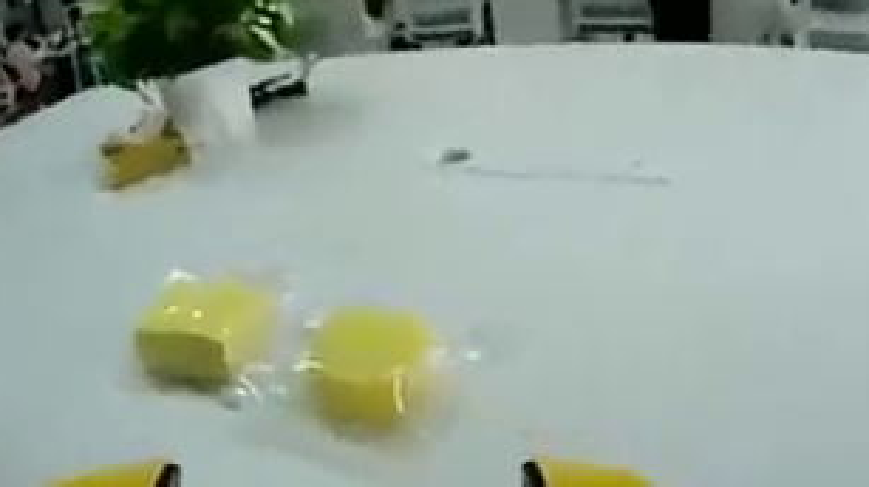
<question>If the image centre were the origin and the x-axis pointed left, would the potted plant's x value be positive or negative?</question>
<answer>Positive.</answer>
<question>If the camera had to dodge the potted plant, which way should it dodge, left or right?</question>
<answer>Right.</answer>
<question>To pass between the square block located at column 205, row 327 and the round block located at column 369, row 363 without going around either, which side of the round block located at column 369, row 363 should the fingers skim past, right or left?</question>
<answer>Left.</answer>
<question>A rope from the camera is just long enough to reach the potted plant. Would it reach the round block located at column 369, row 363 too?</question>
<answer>Yes.</answer>
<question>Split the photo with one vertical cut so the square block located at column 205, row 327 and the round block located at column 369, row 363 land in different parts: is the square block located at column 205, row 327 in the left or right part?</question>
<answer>Left.</answer>
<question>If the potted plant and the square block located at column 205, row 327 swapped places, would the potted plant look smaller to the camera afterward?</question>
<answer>No.</answer>
